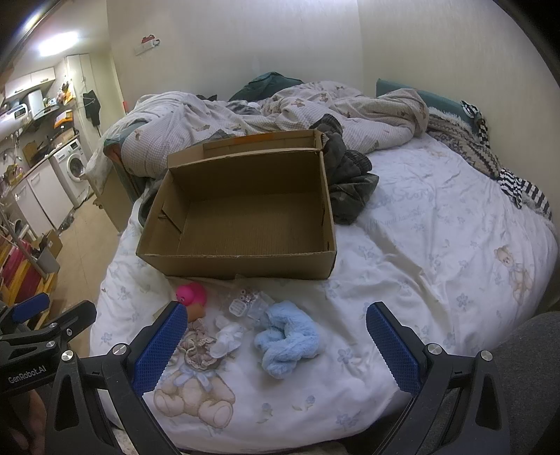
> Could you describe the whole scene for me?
A large open box sits on a bed covered with a white sheet, with a few small soft-looking items in front of it and rumpled bedding behind. Black gripper arms with blue pads reach in from the bottom corners. To the left, a kitchen area with a washing machine is visible.
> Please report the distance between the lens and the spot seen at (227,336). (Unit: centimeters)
24.0
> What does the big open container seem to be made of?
It seems to be made of brown cardboard.
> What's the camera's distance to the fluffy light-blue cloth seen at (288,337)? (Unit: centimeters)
21.2
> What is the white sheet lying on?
A bed or mattress
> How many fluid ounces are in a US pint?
16 fluid ounces
